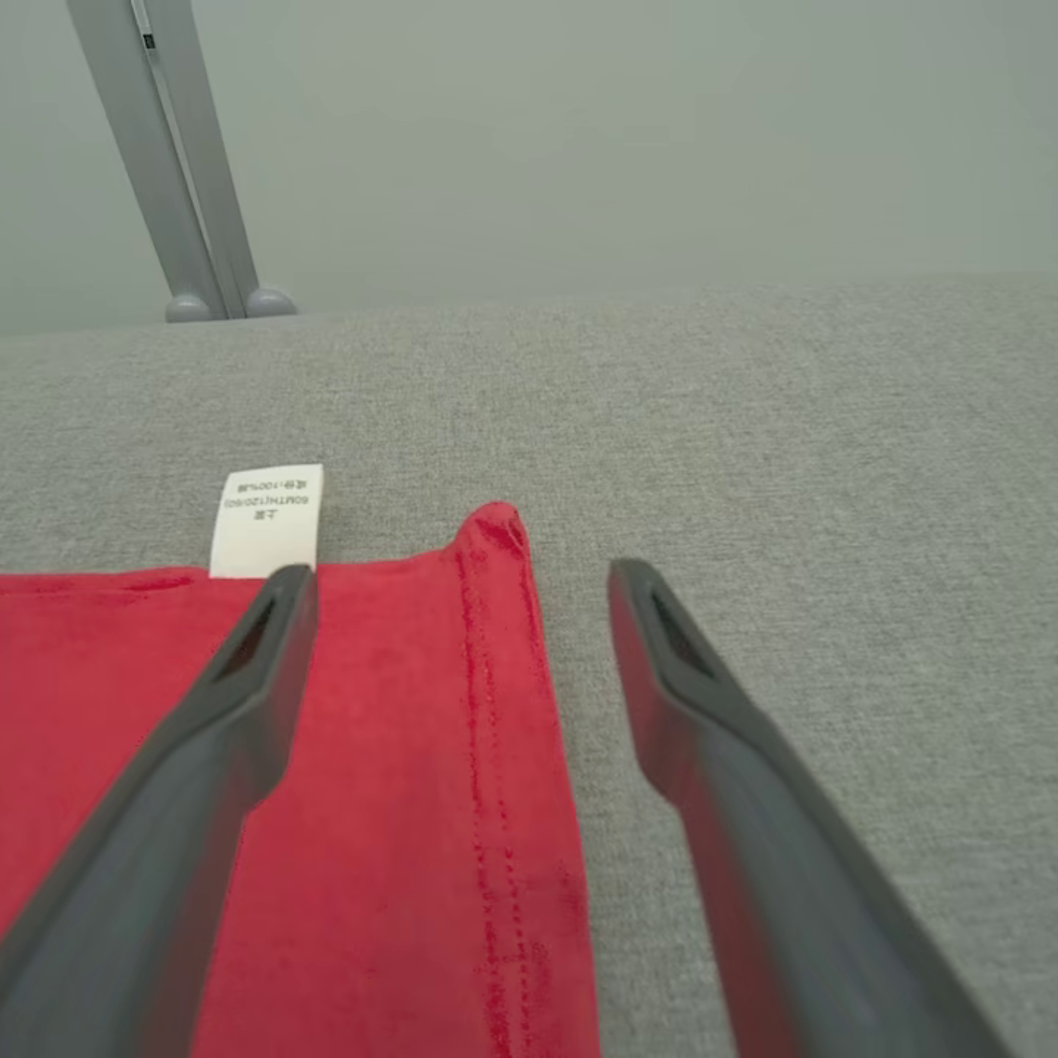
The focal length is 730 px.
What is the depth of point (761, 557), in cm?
19.0
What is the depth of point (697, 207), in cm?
54.5
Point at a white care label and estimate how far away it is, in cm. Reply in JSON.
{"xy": [268, 522], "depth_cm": 18.6}
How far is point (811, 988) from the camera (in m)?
0.057
